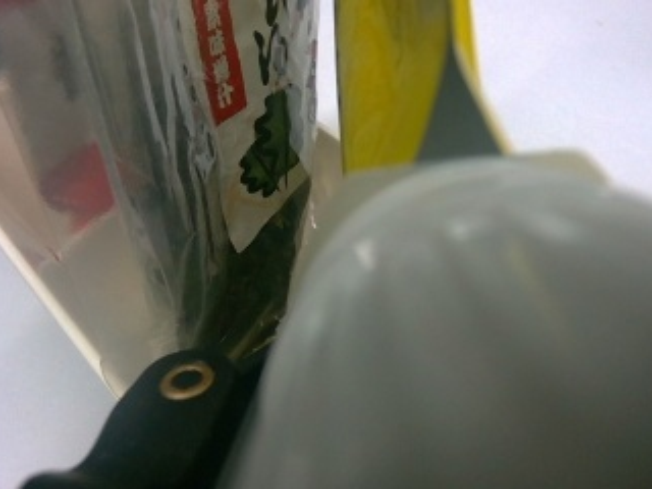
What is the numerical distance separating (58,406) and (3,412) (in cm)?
2.4

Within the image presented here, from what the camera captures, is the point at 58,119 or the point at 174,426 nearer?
the point at 174,426

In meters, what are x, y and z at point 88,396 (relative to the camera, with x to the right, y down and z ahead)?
(-0.111, 0.072, 0.215)

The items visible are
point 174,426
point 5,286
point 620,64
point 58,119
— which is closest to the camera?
point 174,426

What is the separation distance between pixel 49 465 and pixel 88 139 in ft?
0.46

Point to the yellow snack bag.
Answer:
(388, 82)

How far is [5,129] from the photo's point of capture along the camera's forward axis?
0.666ft

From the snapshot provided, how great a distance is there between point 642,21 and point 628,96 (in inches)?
4.57

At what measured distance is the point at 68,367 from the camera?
224mm

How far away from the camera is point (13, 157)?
0.21 meters

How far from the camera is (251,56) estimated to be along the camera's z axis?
0.11m

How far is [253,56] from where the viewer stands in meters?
0.10

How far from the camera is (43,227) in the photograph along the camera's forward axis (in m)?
0.20

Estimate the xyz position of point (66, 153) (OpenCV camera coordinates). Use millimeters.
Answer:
(-101, -35, 179)

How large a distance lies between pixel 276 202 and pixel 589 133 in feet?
0.90

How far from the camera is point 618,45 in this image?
35.3 cm

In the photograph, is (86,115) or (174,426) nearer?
(174,426)

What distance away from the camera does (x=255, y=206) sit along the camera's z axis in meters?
0.11
